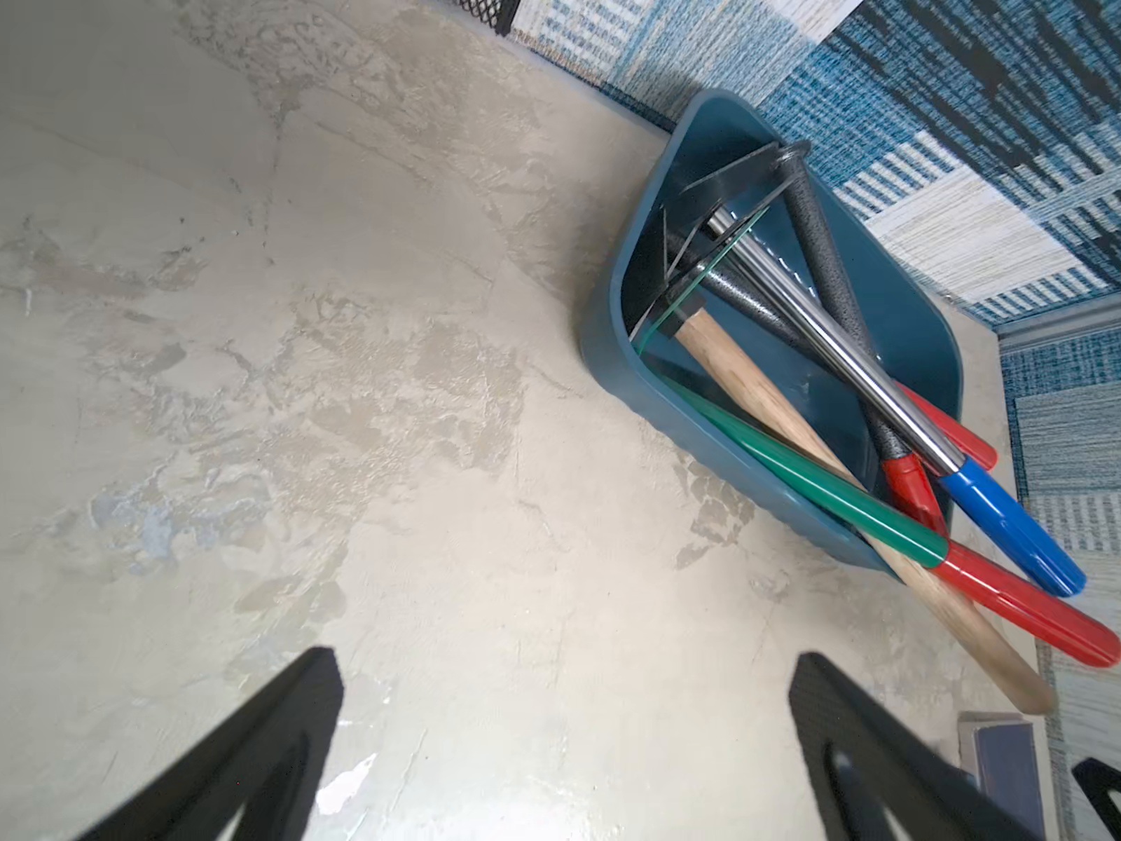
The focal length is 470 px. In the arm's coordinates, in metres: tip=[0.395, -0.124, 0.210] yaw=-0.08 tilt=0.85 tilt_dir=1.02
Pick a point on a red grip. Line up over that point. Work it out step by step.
Red grip: pixel (1028, 605)
Where the gripper would land: (411, 592)
Gap right in the picture: about 0.351 m
Gap up in the picture: about -0.012 m
Picture right, in the arm's axes = (cos(yaw), sin(yaw)) = (cos(-0.08), sin(-0.08)) = (0.997, -0.080)
Picture up, in the arm's axes = (-sin(yaw), cos(yaw)) = (0.080, 0.997)
Move = gap right * picture right + gap up * picture up = 0.351 * (0.997, -0.080) + (-0.012) * (0.080, 0.997) = (0.349, -0.040) m
Goal = tip + move = (0.395, -0.124) + (0.349, -0.040) = (0.744, -0.164) m
Distance to move = sqrt(0.349^2 + (-0.040)^2) = 0.351 m
Already lined up (within 0.02 m)? 0.351 >= 0.02, so no
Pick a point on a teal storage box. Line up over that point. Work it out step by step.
Teal storage box: pixel (603, 341)
Where the gripper would land: (411, 592)
Gap right in the picture: about 0.093 m
Gap up in the picture: about 0.137 m
Picture right, in the arm's axes = (cos(yaw), sin(yaw)) = (cos(-0.08), sin(-0.08)) = (0.997, -0.080)
Picture up, in the arm's axes = (-sin(yaw), cos(yaw)) = (0.080, 0.997)
Move = gap right * picture right + gap up * picture up = 0.093 * (0.997, -0.080) + 0.137 * (0.080, 0.997) = (0.104, 0.129) m
Goal = tip + move = (0.395, -0.124) + (0.104, 0.129) = (0.499, 0.005) m
Distance to move = sqrt(0.104^2 + 0.129^2) = 0.166 m
Already lined up (within 0.02 m)? 0.166 >= 0.02, so no
